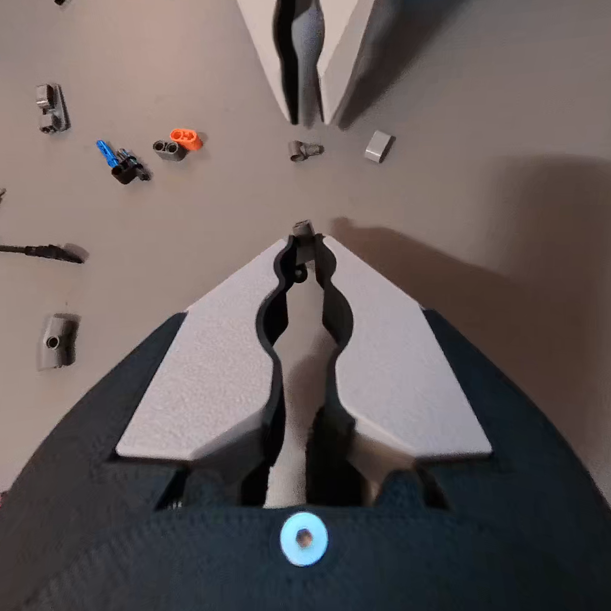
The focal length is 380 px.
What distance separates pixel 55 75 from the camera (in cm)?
22.6

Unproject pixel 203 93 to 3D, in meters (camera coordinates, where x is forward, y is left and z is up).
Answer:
(0.207, 0.058, 0.123)

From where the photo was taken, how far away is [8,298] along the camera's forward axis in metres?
0.204

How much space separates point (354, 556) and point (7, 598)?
0.144ft

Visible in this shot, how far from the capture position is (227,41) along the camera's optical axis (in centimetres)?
21.1

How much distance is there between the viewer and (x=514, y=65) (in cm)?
18.1

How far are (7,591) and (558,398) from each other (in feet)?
0.577

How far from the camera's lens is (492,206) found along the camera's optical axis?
0.172 metres

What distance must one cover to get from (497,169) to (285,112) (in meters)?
0.106

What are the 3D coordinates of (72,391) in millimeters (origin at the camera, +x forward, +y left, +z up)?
(189, 114, -41)

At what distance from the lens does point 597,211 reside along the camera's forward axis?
0.165 m

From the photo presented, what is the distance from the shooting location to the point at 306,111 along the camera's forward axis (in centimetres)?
19.5

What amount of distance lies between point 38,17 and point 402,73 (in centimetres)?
24.4

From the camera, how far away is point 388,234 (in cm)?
17.8

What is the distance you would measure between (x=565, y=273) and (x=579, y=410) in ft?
0.187

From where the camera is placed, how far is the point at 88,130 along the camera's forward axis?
0.706 ft

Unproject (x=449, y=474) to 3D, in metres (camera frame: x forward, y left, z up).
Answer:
(0.062, -0.023, -0.027)
